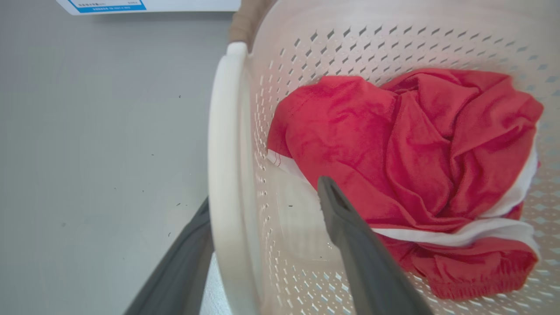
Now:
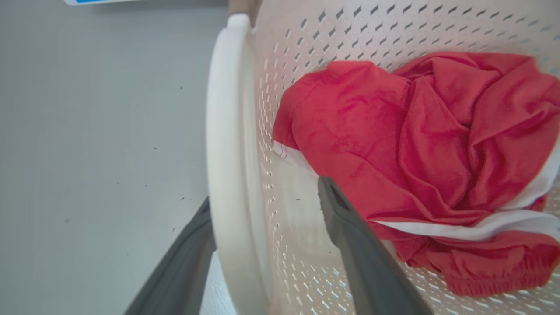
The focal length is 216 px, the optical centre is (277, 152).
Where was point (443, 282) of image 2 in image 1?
[427, 286]
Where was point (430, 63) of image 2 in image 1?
[416, 79]
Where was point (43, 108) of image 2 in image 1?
[39, 112]
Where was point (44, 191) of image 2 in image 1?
[39, 195]
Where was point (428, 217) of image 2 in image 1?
[412, 224]
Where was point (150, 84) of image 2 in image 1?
[147, 90]
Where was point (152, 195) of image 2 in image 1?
[148, 200]
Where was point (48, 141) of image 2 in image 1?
[43, 145]
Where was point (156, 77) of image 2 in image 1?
[154, 84]
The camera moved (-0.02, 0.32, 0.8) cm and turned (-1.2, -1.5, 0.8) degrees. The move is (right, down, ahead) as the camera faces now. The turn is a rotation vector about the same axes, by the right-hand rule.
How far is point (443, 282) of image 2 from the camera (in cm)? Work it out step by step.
In image 1: (427, 286)
Lens distortion: too large to triangulate
Depth: about 16.7 cm
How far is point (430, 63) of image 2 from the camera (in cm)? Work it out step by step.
In image 1: (416, 79)
Lens distortion: small
Without the rotation = (416, 79) rotated by (1.2, 1.5, -0.8) degrees = (424, 71)
Shift in y = 71 - 63 = 8 px, too small to triangulate
Depth: about 18.2 cm
